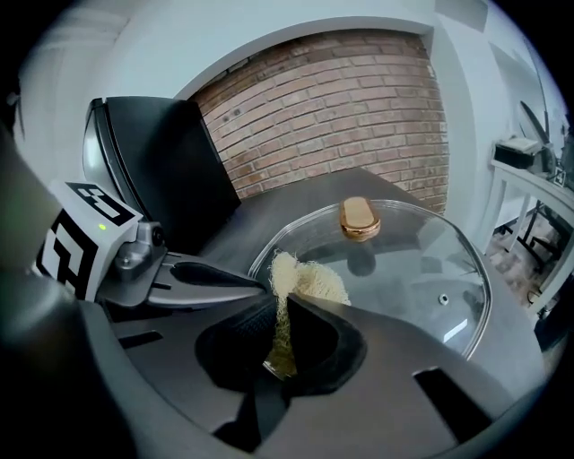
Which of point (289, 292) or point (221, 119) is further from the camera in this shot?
point (221, 119)

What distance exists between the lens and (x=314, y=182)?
55.6cm

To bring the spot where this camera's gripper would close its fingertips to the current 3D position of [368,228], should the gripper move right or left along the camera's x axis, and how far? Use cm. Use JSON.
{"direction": "right", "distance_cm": 7.4}

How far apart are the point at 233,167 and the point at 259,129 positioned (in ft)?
0.811

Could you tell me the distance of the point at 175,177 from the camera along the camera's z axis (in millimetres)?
292

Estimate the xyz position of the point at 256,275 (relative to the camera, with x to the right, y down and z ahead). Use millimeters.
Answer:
(-46, 73, 194)

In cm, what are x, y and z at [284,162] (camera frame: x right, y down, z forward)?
(-0.9, -32.0, 63.7)

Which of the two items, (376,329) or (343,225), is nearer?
(376,329)

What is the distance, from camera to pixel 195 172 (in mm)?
358

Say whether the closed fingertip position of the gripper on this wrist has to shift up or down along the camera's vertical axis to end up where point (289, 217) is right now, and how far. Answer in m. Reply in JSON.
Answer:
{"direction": "up", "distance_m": 0.077}

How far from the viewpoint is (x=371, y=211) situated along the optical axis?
11.7cm

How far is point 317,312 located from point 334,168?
67.0 centimetres

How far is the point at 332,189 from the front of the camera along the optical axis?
0.408 meters

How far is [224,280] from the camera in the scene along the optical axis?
0.411 ft

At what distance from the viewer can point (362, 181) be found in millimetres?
388

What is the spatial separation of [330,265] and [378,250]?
0.068 m

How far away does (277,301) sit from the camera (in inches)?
3.91

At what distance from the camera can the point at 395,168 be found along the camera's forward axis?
0.542m

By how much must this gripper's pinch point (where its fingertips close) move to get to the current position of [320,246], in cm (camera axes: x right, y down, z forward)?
(6.0, -2.3, 9.9)

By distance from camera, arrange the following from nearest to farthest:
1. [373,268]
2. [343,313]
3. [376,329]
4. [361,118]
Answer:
[376,329]
[343,313]
[373,268]
[361,118]

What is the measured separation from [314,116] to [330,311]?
70.4 centimetres

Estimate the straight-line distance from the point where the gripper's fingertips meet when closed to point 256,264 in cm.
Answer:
11.4

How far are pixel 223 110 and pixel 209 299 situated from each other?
2.735ft

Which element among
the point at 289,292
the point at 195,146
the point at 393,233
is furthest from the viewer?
the point at 195,146

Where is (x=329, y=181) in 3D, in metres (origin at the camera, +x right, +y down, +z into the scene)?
(0.168, -0.177, 0.501)

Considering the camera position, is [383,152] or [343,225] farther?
[383,152]

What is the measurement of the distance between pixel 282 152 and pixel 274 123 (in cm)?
14.7
